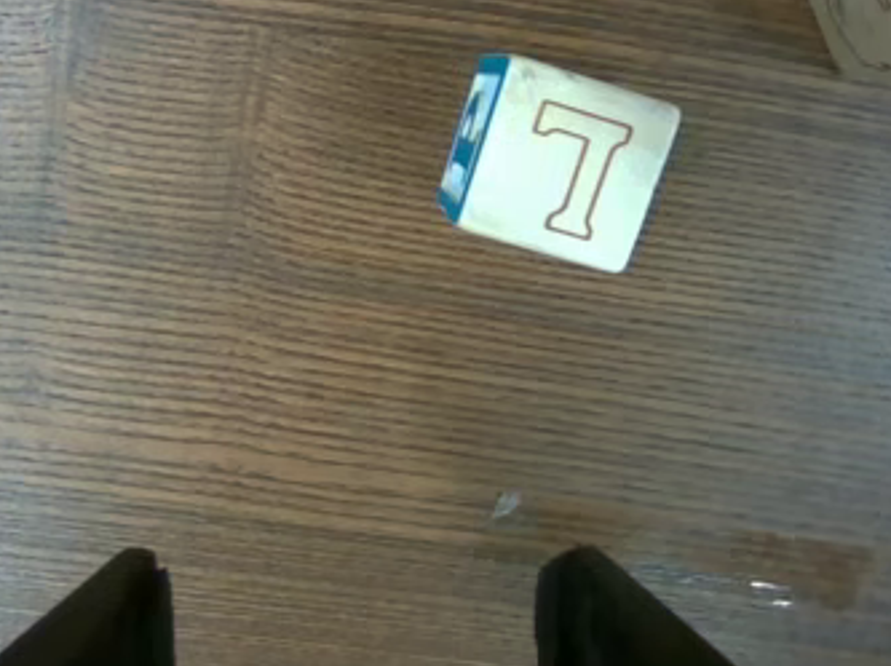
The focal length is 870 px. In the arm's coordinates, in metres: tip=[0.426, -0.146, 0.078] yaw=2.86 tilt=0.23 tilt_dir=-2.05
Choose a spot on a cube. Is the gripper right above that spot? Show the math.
Cube: at (560, 151)
Spot straight below the gripper: (347, 349)
Error right in the picture ≈ 0.034 m
Error up in the picture ≈ 0.043 m
Picture right, in the arm's axes = (cos(yaw), sin(yaw)) = (cos(2.86), sin(2.86)) = (-0.961, 0.278)
Picture up, in the arm's axes = (-sin(yaw), cos(yaw)) = (-0.278, -0.961)
Move = error right · picture right + error up · picture up = 0.034 · (-0.961, 0.278) + 0.043 · (-0.278, -0.961) = (-0.045, -0.032) m
New position = tip + move = (0.426, -0.146) + (-0.045, -0.032) = (0.381, -0.178) m
Length of the move = √((-0.045)² + (-0.032)²) = 0.055 m
Lined up (within 0.02 m)? 0.055 ≥ 0.02, so no
